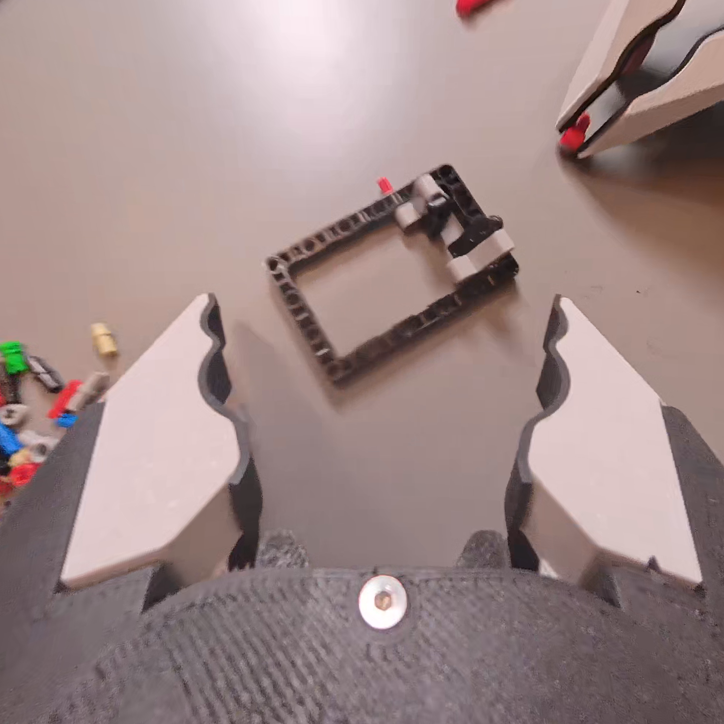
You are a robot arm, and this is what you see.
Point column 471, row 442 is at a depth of 15.8cm.
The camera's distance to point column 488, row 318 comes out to 16.2cm.
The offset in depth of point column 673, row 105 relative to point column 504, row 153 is -3.8cm.
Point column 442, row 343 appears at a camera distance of 16.1cm.
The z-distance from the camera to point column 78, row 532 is 6.7cm.
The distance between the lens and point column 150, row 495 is 7.1cm.
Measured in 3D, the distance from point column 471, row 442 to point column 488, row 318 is 5.0cm.
